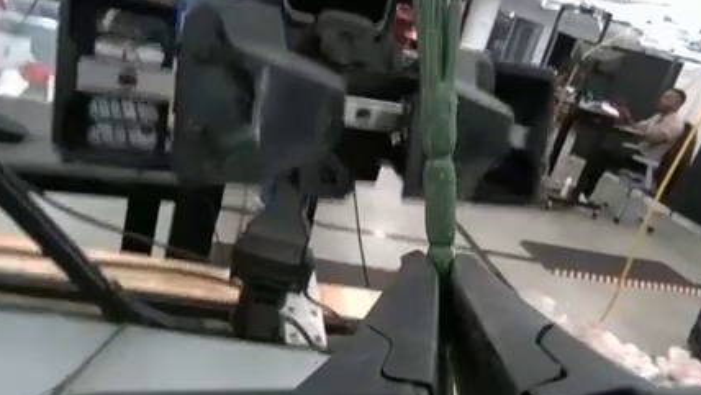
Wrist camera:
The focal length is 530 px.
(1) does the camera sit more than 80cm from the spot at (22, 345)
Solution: no
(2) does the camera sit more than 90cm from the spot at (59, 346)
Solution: no
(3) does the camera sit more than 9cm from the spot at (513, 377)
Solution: no
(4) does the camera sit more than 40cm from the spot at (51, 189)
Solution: yes
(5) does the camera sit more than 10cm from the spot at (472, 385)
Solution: no
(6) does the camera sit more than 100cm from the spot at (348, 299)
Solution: no
